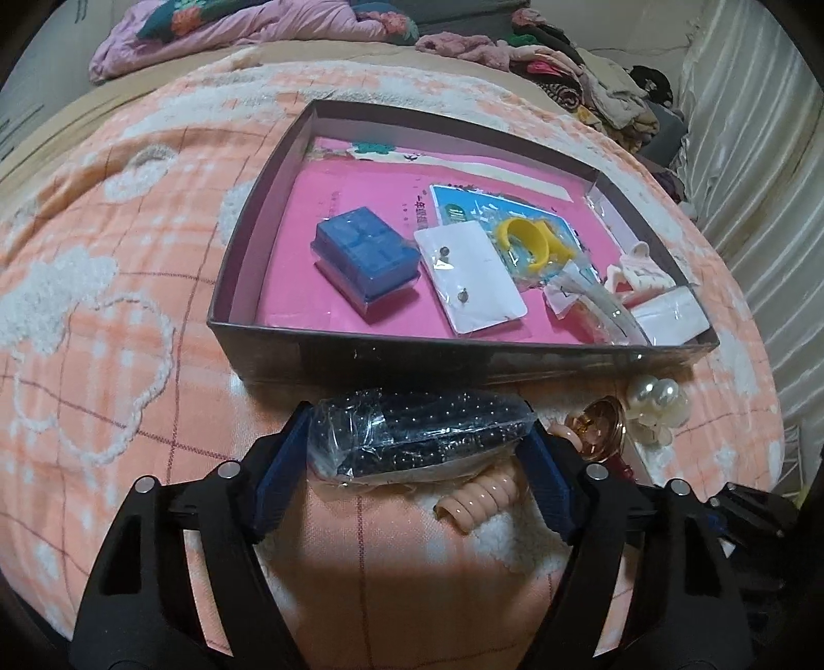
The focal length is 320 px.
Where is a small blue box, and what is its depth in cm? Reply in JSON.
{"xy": [367, 256], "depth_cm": 12.7}
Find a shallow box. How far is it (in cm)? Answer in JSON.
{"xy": [261, 275], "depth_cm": 13.1}
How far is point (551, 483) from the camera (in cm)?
7.5
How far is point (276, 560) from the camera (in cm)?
8.1
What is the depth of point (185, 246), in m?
0.14
